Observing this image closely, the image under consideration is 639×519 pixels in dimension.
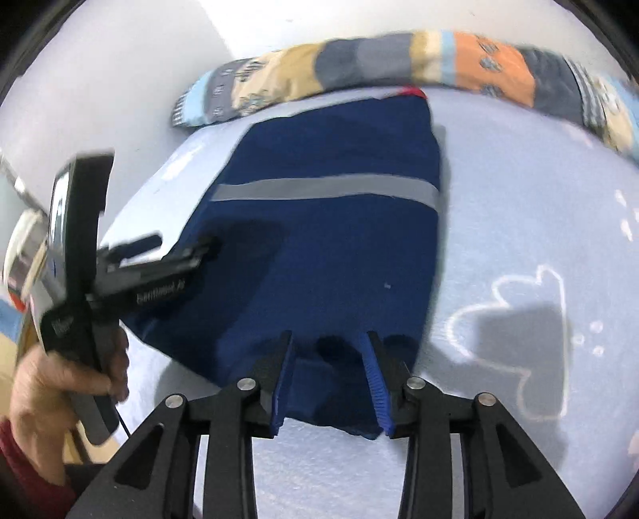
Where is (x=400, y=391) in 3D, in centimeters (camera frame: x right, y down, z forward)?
(2.6, 4.0, 7.3)

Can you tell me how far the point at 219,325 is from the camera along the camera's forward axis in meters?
0.172

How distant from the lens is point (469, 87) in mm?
313

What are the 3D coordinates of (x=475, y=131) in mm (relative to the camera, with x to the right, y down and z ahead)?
(216, -203, 260)

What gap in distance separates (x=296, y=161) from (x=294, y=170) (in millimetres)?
13

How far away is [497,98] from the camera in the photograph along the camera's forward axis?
297 mm

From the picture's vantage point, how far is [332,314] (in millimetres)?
152

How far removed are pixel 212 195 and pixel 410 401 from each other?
257 millimetres

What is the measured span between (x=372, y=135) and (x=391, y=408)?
0.773ft

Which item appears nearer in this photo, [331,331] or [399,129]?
[331,331]

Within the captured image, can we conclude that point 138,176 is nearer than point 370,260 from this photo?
No

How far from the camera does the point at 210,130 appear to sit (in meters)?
0.623

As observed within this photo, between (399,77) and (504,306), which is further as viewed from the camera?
(399,77)

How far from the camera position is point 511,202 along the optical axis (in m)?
0.183

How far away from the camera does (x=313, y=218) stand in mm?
187

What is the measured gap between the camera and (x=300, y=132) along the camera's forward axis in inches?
9.22

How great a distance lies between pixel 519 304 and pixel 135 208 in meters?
0.771

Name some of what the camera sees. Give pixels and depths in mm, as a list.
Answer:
- dark blue garment [319,260]: 171 mm
